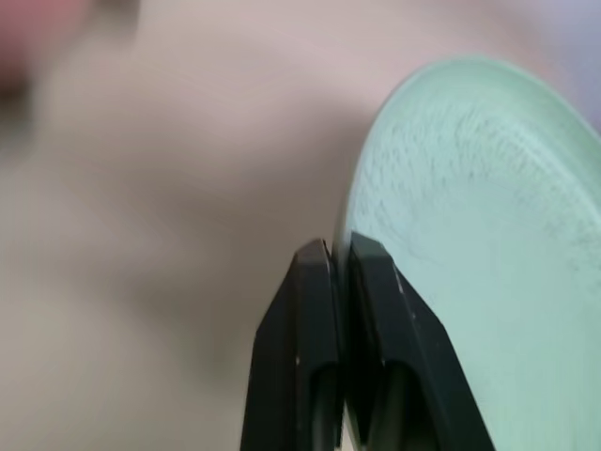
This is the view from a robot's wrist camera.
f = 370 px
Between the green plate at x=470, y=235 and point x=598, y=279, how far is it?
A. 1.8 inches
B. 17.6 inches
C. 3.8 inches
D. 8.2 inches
C
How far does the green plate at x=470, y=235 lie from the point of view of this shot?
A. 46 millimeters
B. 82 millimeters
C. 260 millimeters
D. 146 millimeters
D
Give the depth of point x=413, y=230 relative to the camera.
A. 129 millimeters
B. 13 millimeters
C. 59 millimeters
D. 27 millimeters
A
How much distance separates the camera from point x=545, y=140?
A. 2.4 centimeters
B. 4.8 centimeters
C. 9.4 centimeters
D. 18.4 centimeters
D
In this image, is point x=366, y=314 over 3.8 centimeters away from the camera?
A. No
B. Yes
B
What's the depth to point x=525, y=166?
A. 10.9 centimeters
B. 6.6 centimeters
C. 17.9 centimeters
C
